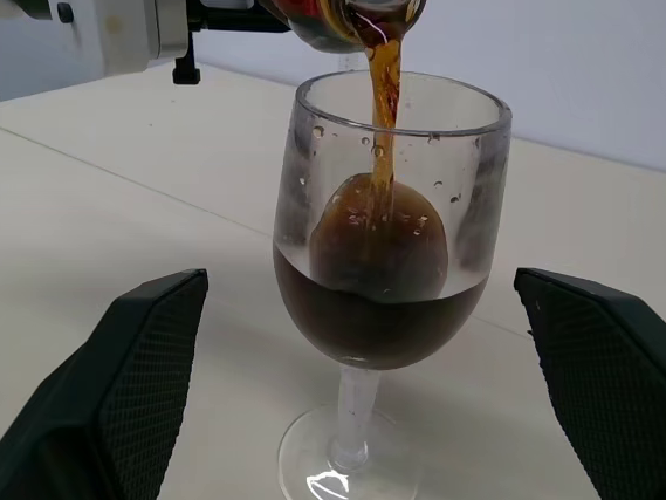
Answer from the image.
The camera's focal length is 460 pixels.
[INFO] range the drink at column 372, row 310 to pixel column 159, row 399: 7.5 centimetres.
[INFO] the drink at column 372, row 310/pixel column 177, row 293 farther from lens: The drink at column 372, row 310.
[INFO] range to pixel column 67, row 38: 13.3 centimetres.
